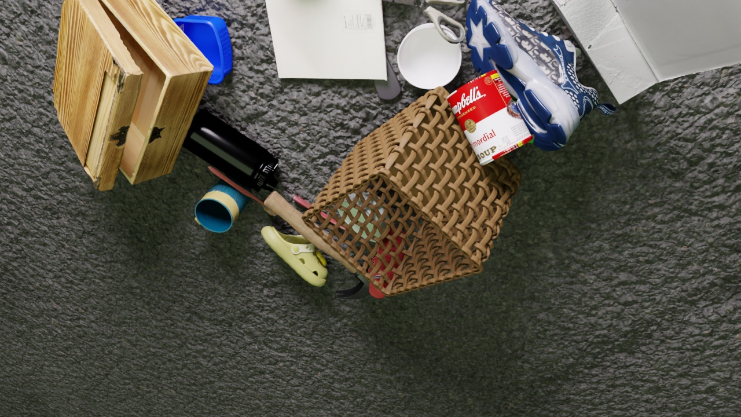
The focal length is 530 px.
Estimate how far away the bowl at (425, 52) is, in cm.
88.4
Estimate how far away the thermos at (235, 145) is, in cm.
106.1
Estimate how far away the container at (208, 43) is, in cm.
96.5
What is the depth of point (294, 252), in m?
1.14
